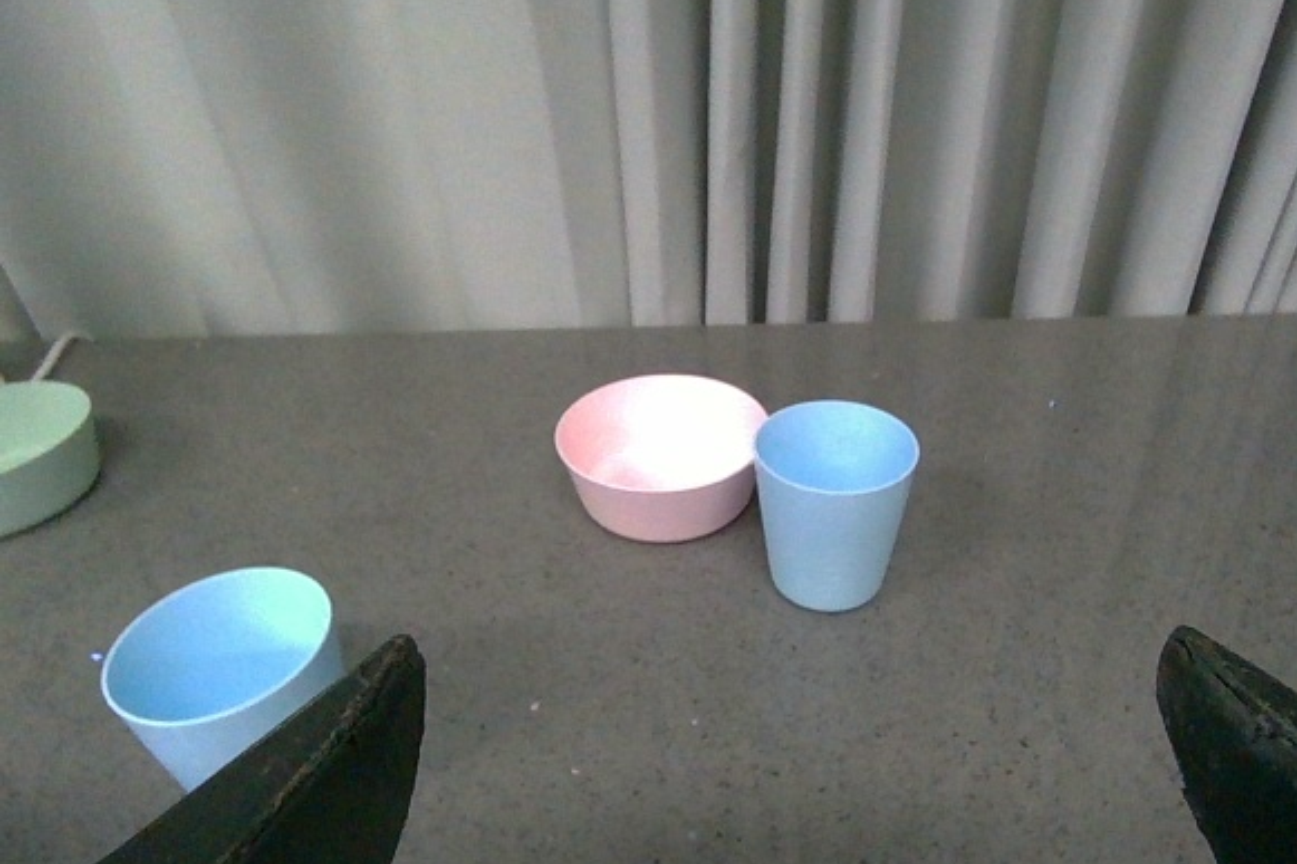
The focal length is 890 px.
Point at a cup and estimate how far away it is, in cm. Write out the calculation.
Pixel: (836, 463)
Edge pixels: (837, 400), (837, 610)
Size in the image = 610 - 400 = 210 px
Physical size ~ 10.4 cm
Distance from the camera = focal length * physical size / size in the image = 890 * 10.4 / 210 = 44.1 cm
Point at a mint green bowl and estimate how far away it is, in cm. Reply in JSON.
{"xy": [47, 418], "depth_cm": 56.1}
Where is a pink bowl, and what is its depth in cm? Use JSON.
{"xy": [657, 447], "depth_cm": 55.1}
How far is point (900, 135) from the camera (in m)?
0.643
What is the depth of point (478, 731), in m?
0.381
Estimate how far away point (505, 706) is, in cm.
39.1
